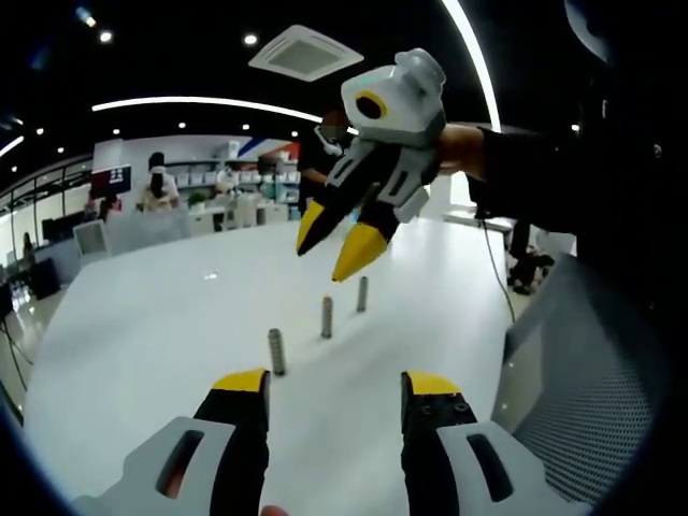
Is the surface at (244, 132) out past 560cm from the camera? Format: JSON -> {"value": false}
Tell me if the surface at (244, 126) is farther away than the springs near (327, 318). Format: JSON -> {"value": true}
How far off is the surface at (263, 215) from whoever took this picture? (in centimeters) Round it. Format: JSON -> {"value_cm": 302}
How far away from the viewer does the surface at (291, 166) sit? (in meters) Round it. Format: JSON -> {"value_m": 4.19}
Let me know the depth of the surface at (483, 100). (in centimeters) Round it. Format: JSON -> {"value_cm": 239}
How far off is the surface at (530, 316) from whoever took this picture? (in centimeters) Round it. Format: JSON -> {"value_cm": 26}
